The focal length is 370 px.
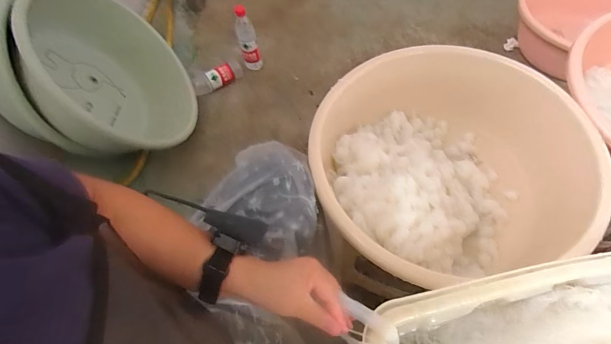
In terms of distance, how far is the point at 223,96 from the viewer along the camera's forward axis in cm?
124.3

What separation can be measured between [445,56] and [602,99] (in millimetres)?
351

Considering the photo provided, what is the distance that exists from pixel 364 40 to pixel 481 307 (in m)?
1.078

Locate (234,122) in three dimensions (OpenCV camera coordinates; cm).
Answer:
(-22.0, -15.4, 118.2)

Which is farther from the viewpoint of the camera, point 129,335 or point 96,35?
point 96,35

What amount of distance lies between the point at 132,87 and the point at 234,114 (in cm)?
30.5

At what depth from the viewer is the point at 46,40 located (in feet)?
3.480

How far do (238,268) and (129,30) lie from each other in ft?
3.160

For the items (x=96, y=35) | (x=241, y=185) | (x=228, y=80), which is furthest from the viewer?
(x=228, y=80)

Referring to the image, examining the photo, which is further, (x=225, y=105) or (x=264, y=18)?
(x=264, y=18)

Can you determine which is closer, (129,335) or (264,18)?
(129,335)

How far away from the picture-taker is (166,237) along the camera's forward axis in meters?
0.417

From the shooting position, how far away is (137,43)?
3.698 ft

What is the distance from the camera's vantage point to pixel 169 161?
1.133 meters

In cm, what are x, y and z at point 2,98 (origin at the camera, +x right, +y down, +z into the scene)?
(-59.4, -14.4, 77.6)

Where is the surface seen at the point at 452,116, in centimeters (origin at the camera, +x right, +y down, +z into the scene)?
(30.1, -11.2, 73.4)

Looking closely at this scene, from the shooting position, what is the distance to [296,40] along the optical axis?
1.379 m

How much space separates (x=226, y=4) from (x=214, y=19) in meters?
0.084

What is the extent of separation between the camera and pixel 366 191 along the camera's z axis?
0.563 m

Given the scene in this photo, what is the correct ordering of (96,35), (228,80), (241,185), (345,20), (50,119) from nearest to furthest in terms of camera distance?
(241,185) → (50,119) → (96,35) → (228,80) → (345,20)

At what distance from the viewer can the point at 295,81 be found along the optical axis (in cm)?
128.6

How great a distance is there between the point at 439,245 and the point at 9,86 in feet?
2.848

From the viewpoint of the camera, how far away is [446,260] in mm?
550
